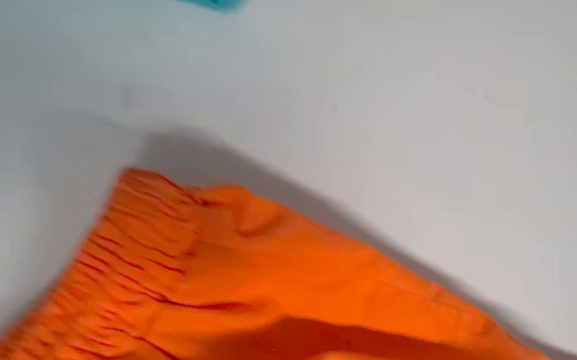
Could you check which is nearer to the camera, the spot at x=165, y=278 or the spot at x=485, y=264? The spot at x=165, y=278
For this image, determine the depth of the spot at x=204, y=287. ~19.8 centimetres
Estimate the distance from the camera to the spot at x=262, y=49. ~28.9 centimetres
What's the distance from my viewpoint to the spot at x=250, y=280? ~20.6 centimetres
